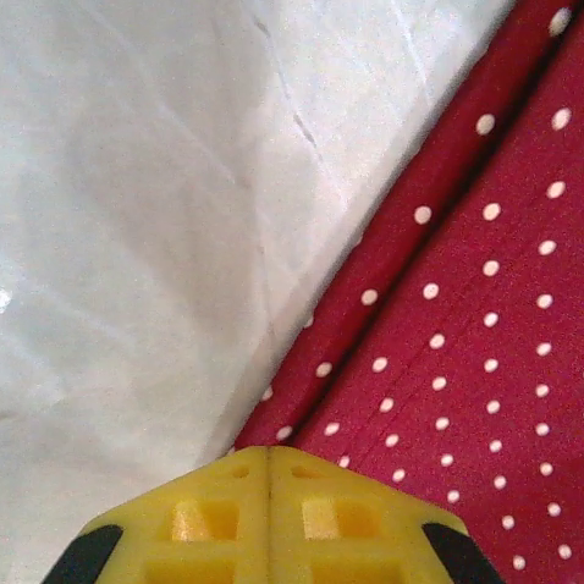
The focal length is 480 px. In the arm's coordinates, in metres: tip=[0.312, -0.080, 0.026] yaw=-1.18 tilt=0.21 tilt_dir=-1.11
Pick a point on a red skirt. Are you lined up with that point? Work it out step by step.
Red skirt: pixel (518, 303)
Spot straight below the gripper: (262, 445)
Offset right in the picture ~ 0.052 m
Offset up in the picture ~ 0.028 m
Picture right, in the arm's axes = (cos(yaw), sin(yaw)) = (cos(-1.18), sin(-1.18)) = (0.381, -0.925)
Picture up, in the arm's axes = (-sin(yaw), cos(yaw)) = (0.925, 0.381)
Move = offset right * picture right + offset up * picture up = 0.052 * (0.381, -0.925) + 0.028 * (0.925, 0.381) = (0.046, -0.037) m
Goal = tip + move = (0.312, -0.080) + (0.046, -0.037) = (0.358, -0.117) m
Length of the move = sqrt(0.046**2 + (-0.037)**2) = 0.059 m
Lined up (within 0.02 m)? 0.059 >= 0.02, so no
